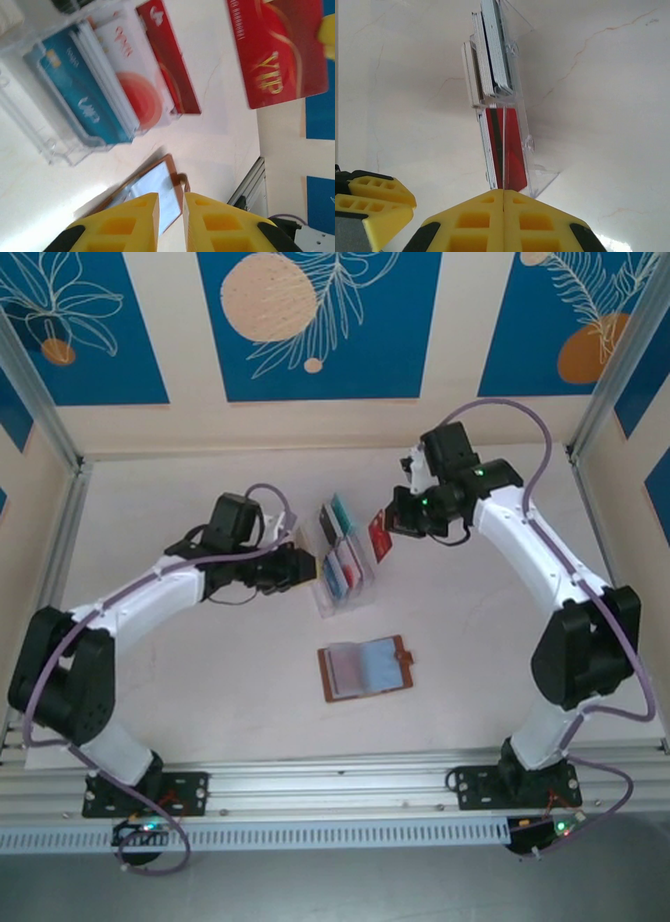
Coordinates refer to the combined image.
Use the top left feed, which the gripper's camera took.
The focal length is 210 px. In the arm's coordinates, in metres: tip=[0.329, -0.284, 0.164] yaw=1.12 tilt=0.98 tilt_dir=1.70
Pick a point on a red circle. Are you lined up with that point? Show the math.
Red circle: at (133, 84)
Where the gripper would land, going straight down: (46, 168)
Gap right in the picture ≈ 0.031 m
Gap up in the picture ≈ 0.068 m
Picture right, in the arm's axes = (cos(yaw), sin(yaw)) = (cos(1.12), sin(1.12)) = (0.436, 0.900)
Picture up, in the arm's axes = (-sin(yaw), cos(yaw)) = (-0.900, 0.436)
Move = gap right * picture right + gap up * picture up = 0.031 * (0.436, 0.900) + 0.068 * (-0.900, 0.436) = (-0.048, 0.058) m
New position = tip + move = (0.329, -0.284) + (-0.048, 0.058) = (0.281, -0.226) m
Length of the move = sqrt((-0.048)^2 + 0.058^2) = 0.075 m
Lined up (within 0.02 m)? 0.075 >= 0.02, so no
